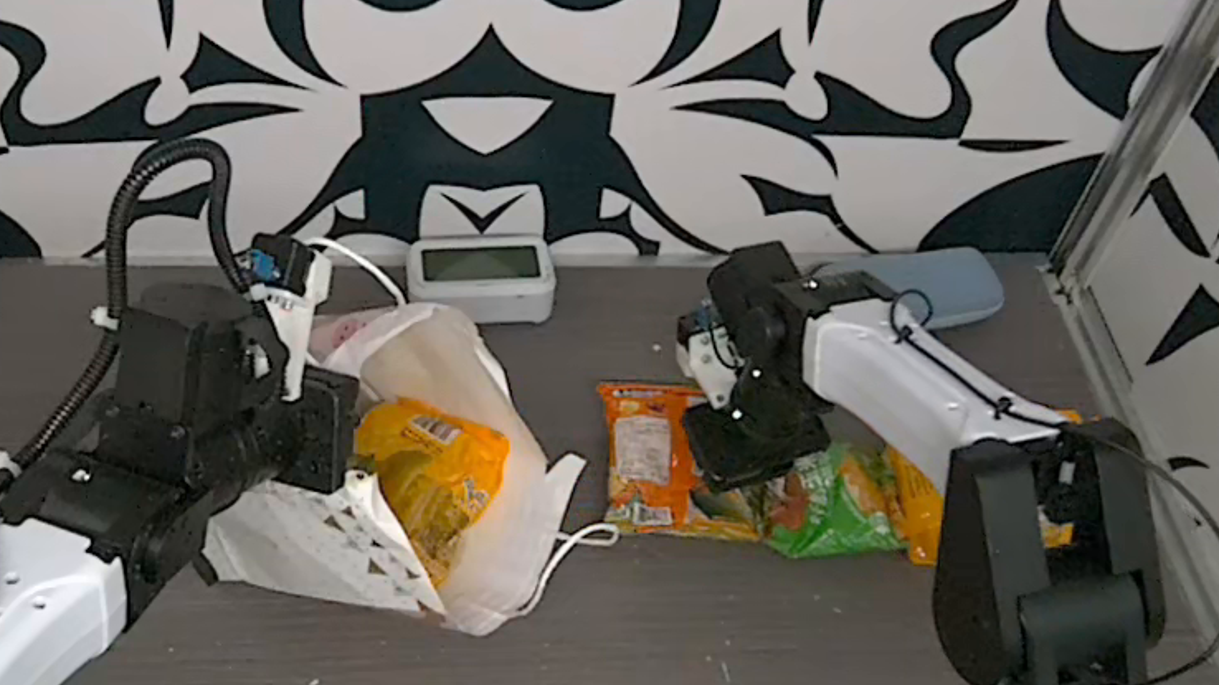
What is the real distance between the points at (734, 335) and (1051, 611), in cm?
34.0
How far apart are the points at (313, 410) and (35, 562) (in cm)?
21.3
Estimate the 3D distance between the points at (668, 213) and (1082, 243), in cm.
40.9
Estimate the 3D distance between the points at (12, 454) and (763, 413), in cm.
52.5
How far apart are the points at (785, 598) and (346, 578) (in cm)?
36.9
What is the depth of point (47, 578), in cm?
54.7
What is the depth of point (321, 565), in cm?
86.9
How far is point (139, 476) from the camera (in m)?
0.625
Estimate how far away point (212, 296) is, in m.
0.656
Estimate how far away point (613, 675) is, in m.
0.962
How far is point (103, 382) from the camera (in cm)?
63.3
